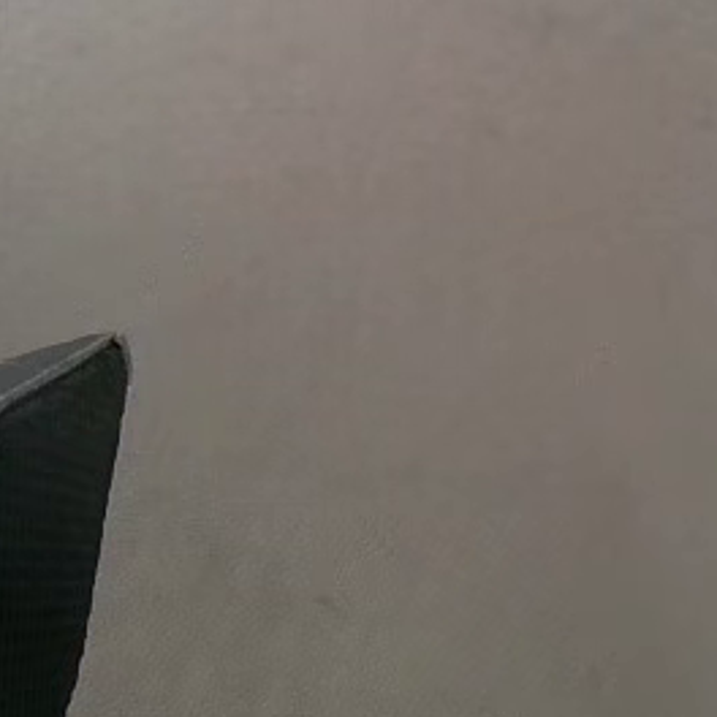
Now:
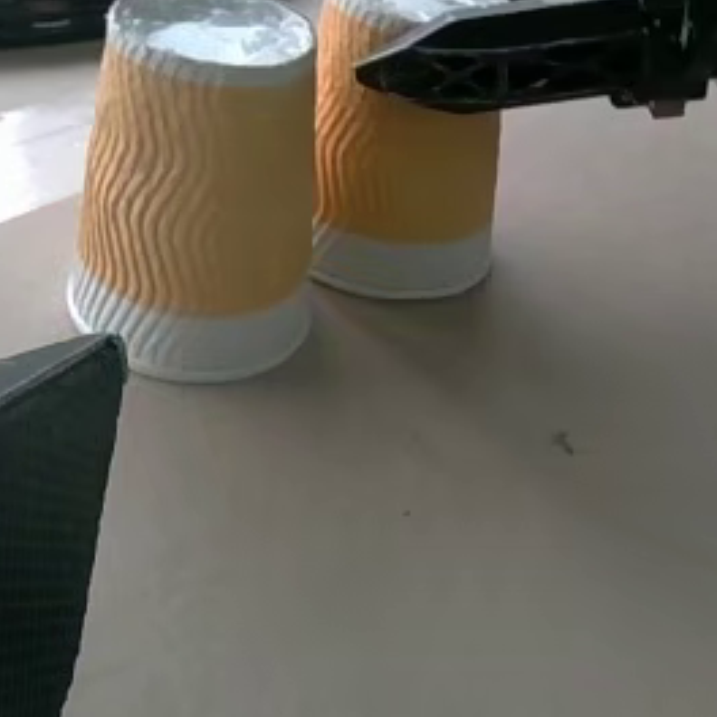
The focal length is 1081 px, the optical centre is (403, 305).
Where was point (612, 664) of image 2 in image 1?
[235, 154]
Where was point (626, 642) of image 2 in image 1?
[261, 129]
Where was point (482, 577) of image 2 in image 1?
[58, 47]
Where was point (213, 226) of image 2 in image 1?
out of view
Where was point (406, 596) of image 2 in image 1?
out of view
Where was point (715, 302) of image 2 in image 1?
out of view
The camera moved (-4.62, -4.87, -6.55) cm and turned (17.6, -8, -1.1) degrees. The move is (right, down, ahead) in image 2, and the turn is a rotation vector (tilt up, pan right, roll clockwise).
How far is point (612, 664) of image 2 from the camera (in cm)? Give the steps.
Same point in image 1: (235, 154)
Lens distortion: small
With the camera's turn undone = (235, 154) rotated by (-17.6, 8, 1.1) degrees = (388, 487)
Parallax in x = 388 − 612 = -224 px
Pixels from centre = 388 − 403 = -15 px
Depth = (focal length × move right − pixels from centre × move ahead) / parallax = (1081 × (-4.62) − (-15) × (-6.55)) / (-224) = (-4994.22 − 98.25) / (-224) = -5092.47 / (-224) = 22.7 cm
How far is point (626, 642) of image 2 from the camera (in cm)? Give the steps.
Same point in image 1: (261, 129)
Lens distortion: small
With the camera's turn undone = (261, 129) rotated by (-17.6, 8, 1.1) degrees = (414, 463)
Parallax in x = 414 − 626 = -212 px
Pixels from centre = 414 − 403 = 11 px
Depth = (focal length × move right − pixels from centre × move ahead) / parallax = (1081 × (-4.62) − 11 × (-6.55)) / (-212) = (-4994.22 − (-72.05)) / (-212) = -4922.17 / (-212) = 23.2 cm
